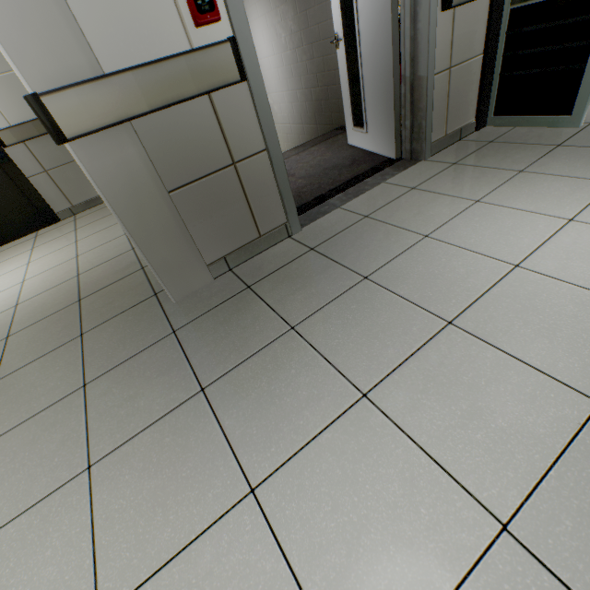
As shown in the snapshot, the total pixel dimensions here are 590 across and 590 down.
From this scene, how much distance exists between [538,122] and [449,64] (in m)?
0.96

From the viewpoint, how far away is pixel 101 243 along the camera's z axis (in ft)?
10.1

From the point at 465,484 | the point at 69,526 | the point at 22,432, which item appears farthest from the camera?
the point at 22,432

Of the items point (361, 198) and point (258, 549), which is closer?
point (258, 549)

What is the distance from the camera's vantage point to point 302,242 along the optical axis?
6.81ft

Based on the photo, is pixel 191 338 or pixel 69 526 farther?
pixel 191 338

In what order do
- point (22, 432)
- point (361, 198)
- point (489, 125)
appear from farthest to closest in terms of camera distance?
point (489, 125), point (361, 198), point (22, 432)

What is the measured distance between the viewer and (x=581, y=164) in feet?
6.41

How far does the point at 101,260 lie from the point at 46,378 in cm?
140

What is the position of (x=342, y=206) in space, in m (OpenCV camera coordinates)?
(0.38, -0.70, 2.35)

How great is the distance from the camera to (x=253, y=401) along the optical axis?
1.21 meters

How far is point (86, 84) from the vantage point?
124 cm

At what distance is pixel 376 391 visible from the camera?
1.11m

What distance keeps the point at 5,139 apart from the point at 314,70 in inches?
159

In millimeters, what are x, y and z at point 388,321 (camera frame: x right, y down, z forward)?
(429, 121, 1354)

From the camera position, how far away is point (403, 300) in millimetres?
1426

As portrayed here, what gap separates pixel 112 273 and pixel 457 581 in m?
2.74

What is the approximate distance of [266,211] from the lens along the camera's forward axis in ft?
6.61

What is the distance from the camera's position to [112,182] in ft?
4.75

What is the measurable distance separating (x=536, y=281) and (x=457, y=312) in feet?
1.29

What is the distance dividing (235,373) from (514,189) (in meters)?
2.08

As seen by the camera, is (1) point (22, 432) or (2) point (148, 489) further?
(1) point (22, 432)

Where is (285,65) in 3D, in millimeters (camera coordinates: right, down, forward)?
(-152, -3607, 4645)
